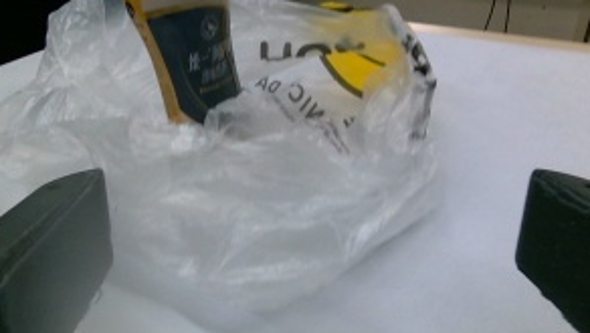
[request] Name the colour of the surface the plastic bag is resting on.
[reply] White.
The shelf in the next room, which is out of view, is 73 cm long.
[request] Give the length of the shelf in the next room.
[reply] 73 cm.
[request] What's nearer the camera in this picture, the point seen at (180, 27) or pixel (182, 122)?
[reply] It's the point seen at (180, 27).
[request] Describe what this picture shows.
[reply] A crumpled, translucent plastic bag with printing on it lies on a white surface with a dark blue and gold package at its top, between two dark gripper fingers.
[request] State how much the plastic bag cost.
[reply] Can't tell from the photo.
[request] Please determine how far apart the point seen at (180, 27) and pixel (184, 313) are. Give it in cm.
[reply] ~15.0 cm
